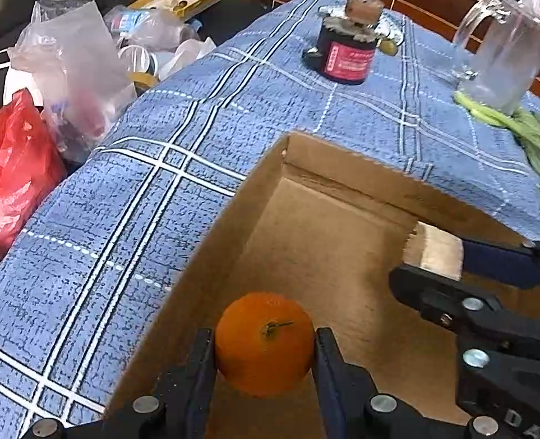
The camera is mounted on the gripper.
<question>Which is closer: the spot at column 484, row 306, the spot at column 141, row 212?
(A) the spot at column 141, row 212
(B) the spot at column 484, row 306</question>
<answer>(B)</answer>
<question>Which is closer: the spot at column 443, row 278, the spot at column 93, row 257?
(A) the spot at column 443, row 278
(B) the spot at column 93, row 257</question>
<answer>(A)</answer>
<question>Which is closer: the spot at column 75, row 85, the spot at column 293, row 64?
(A) the spot at column 293, row 64
(B) the spot at column 75, row 85</question>
<answer>(A)</answer>
<question>How far apart, point to point, are the spot at column 484, row 306 and the spot at column 93, row 257?
(A) 178mm
(B) 39mm
(C) 379mm
(D) 83mm</question>
<answer>(A)</answer>
<question>What distance separates the spot at column 142, row 179 from the camera?
(A) 197mm
(B) 377mm
(C) 103mm</question>
<answer>(A)</answer>
